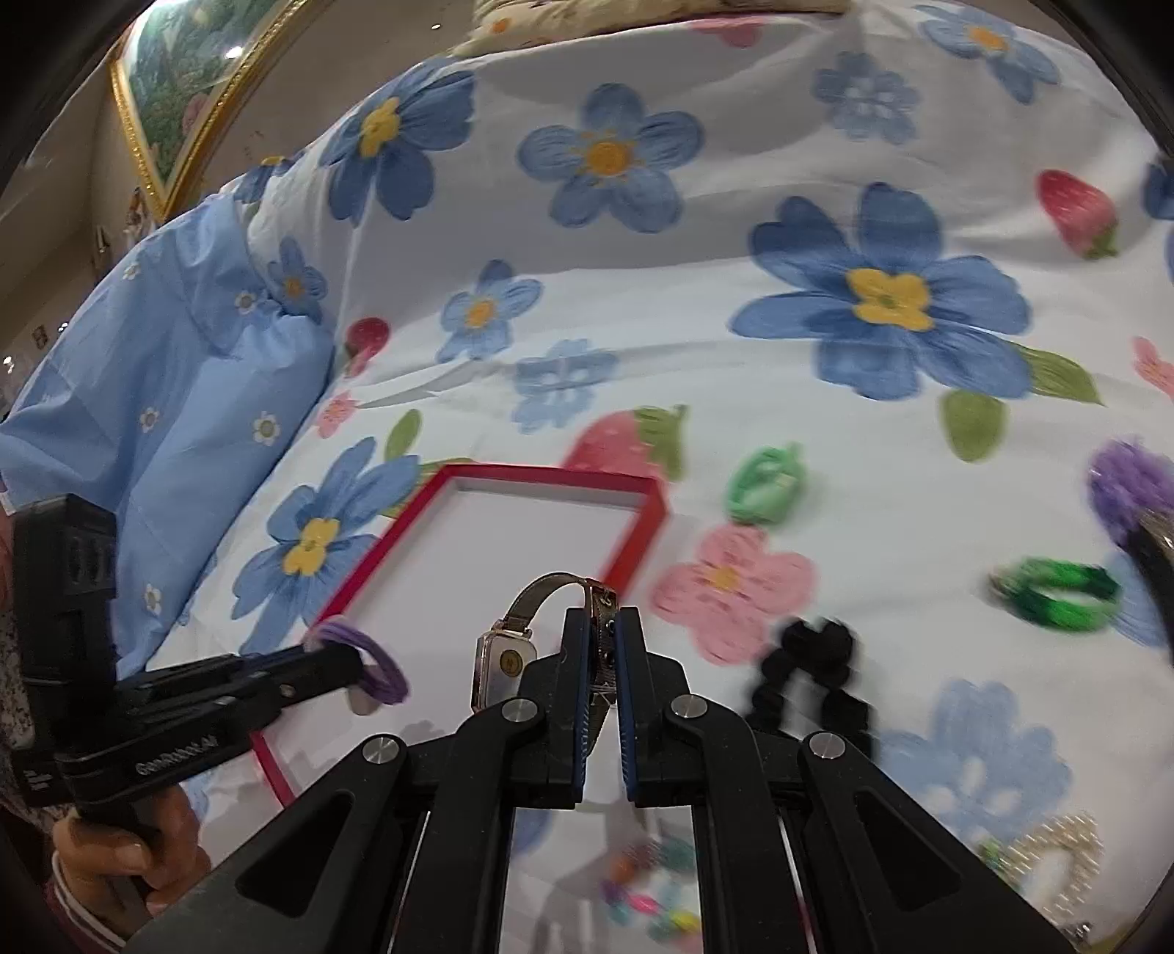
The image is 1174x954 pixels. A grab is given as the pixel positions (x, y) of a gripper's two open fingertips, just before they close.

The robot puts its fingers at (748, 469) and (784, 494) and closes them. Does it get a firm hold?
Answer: No

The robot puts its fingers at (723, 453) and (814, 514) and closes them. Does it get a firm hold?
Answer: Yes

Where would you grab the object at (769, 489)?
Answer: [[732, 446], [819, 511]]

